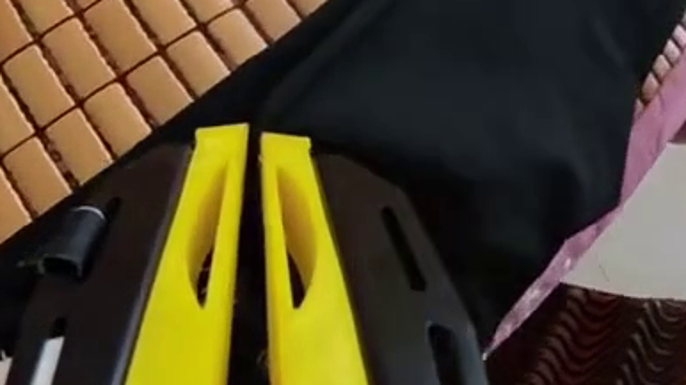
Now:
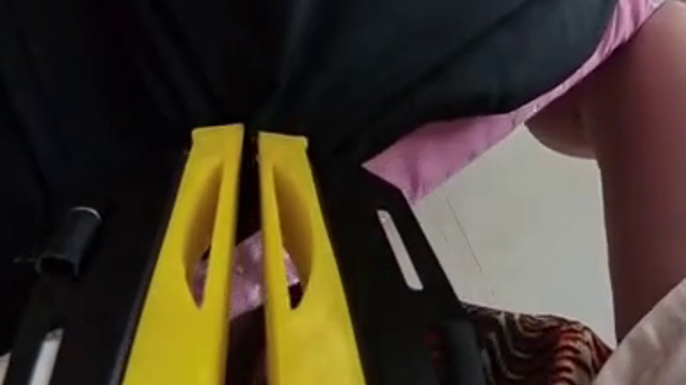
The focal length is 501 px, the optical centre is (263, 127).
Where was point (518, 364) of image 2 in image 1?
[664, 342]
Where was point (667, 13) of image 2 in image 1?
out of view
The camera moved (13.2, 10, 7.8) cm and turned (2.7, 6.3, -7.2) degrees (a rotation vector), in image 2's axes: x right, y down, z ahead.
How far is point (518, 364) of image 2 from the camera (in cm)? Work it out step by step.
In image 1: (664, 342)
Lens distortion: too large to triangulate
Depth by eye: about 32.4 cm
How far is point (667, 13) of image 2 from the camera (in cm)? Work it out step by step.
In image 1: out of view, so can't triangulate
Depth by eye: about 43.4 cm
